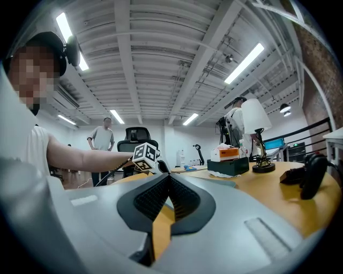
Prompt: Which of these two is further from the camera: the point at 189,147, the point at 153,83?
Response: point at 189,147

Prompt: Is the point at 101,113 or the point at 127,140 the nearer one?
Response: point at 127,140

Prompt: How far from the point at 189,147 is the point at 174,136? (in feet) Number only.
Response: 3.4

